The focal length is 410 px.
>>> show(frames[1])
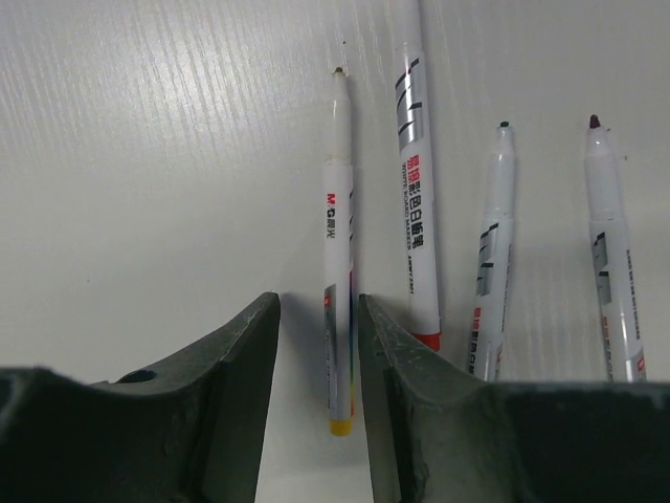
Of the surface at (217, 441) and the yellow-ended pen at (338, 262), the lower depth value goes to the surface at (217, 441).
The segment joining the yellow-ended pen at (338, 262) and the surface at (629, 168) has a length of 10.0 centimetres.
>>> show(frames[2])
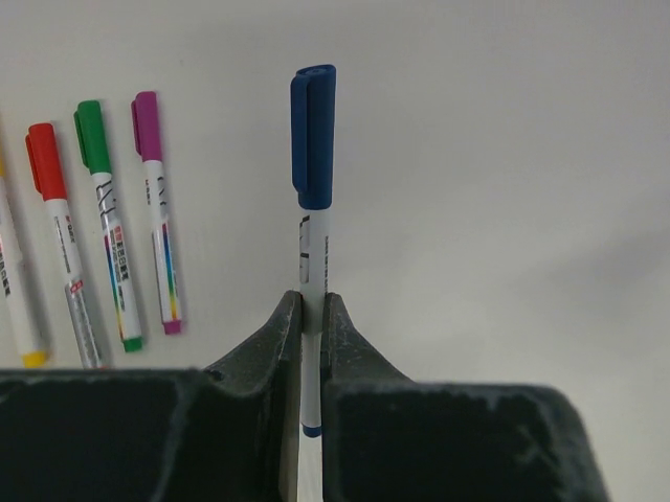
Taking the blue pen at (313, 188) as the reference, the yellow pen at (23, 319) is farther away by 8.0 centimetres.
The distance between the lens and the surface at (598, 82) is 39.2 centimetres.
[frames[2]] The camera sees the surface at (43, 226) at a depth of 21.7 centimetres.
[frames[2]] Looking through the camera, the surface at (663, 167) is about 40.8 centimetres away.
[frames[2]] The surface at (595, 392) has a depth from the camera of 33.5 centimetres.
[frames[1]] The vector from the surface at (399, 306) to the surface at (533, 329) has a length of 4.7 centimetres.
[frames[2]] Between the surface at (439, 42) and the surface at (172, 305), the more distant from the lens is the surface at (439, 42).
